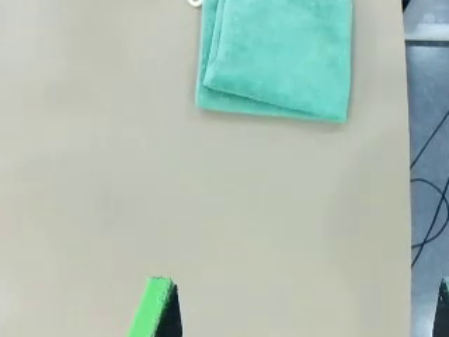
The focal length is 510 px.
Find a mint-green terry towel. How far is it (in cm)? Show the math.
Pixel: (274, 56)
Endpoints: (201, 39), (351, 49)
Size in pixels = √((351 - 201)² + (49 - 39)²) = 150 px
Real size ≈ 18.3 cm
Distance from the camera = focal length × real size / size in pixels = 510 × 18.3 / 150 = 62.2 cm
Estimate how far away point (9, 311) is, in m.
0.56
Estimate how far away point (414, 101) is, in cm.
152.9
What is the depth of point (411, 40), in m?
1.56
